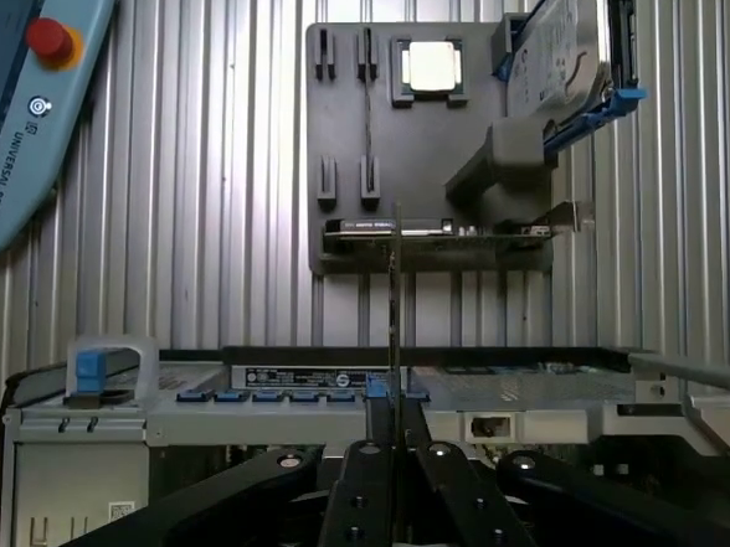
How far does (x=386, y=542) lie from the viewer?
0.07 meters

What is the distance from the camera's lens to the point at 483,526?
0.08 m

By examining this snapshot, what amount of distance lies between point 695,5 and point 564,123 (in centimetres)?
25.8

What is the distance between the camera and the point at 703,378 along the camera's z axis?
0.29 metres

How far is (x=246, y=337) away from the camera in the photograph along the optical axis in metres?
0.41

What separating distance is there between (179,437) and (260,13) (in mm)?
363

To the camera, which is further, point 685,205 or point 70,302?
point 685,205

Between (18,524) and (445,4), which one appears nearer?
(18,524)

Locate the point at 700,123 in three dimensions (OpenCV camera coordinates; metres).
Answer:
(0.303, -0.136, 0.443)

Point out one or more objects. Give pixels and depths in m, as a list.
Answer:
- blue teach pendant [9,111]: 0.377 m

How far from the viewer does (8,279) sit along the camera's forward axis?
1.320ft

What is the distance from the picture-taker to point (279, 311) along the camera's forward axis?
0.41 m

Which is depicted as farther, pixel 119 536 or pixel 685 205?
pixel 685 205

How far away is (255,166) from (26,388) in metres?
0.24

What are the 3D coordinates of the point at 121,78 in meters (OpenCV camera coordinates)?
(-0.212, -0.169, 0.417)

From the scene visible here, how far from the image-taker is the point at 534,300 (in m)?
0.42

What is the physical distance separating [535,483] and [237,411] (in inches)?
7.02

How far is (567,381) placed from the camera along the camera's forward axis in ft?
1.11
